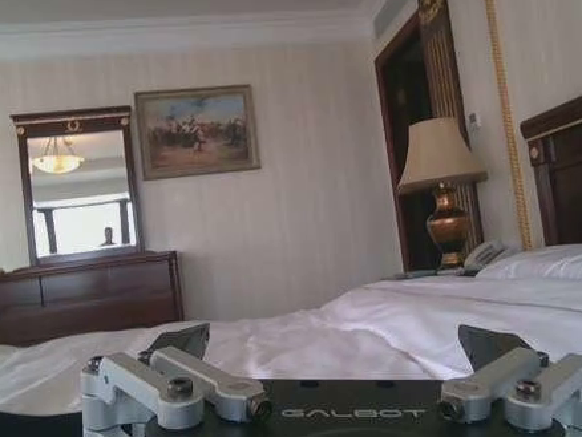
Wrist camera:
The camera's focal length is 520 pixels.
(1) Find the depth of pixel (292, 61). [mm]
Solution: 3684 mm
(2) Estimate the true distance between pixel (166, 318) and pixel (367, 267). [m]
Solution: 1.414 m
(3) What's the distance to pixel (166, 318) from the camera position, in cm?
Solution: 299.7 cm
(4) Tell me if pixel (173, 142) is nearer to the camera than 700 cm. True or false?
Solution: true
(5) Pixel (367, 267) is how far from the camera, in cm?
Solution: 363.2 cm
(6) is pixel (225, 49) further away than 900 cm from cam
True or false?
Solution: false
